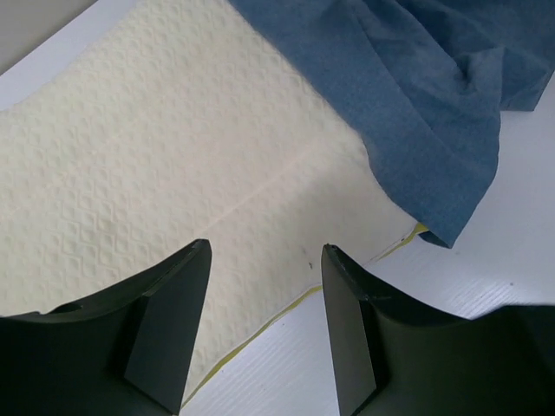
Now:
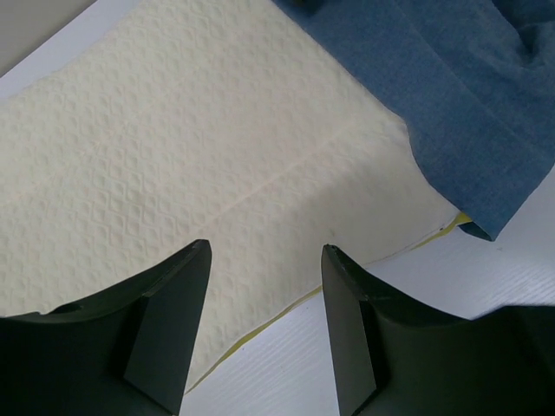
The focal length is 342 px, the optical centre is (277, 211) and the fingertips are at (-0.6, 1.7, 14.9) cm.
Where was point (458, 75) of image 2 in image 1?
[410, 101]
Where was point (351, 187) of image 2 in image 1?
[318, 206]
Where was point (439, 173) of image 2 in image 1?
[399, 190]
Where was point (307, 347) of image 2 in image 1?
[286, 362]
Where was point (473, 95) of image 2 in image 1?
[422, 120]
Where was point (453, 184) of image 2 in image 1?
[412, 199]
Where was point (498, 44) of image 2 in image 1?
[435, 76]
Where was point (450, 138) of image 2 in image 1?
[408, 157]
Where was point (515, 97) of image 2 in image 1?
[456, 121]
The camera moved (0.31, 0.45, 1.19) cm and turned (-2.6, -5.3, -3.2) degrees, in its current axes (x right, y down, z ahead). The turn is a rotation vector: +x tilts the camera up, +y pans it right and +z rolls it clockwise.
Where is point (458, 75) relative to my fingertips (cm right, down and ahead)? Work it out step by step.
Same point in image 1: (410, 101)
Lens distortion: small, but the parallax is too slight for a reliable depth
Depth ≈ 22.8 cm
Right of the camera ≈ 12.2 cm
Down from the camera ≈ -9.2 cm
From the fingertips = (right, down, depth) - fingertips = (12.2, -9.2, 22.8) - (-0.6, 1.7, 14.9) = (12.8, -10.9, 7.9) cm
Is that point where the fingertips would close? no
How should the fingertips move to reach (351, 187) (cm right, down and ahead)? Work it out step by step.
Same point in image 1: (318, 206)
Lens distortion: small
With the camera's turn undone = (318, 206) rotated by (2.6, 5.3, 3.2) degrees = (351, 193)
Parallax in y = 193 - 187 = 6 px, too small to triangulate
Depth ≈ 26.4 cm
Right of the camera = (x - centre x) * depth / focal length = (351 - 277) * 26.4 / 342 = 5.7 cm
Down from the camera = (y - centre y) * depth / focal length = (187 - 211) * 26.4 / 342 = -1.9 cm
From the fingertips = (right, down, depth) - fingertips = (5.7, -1.9, 26.4) - (-0.6, 1.7, 14.9) = (6.3, -3.6, 11.5) cm
Is that point where the fingertips would close? no
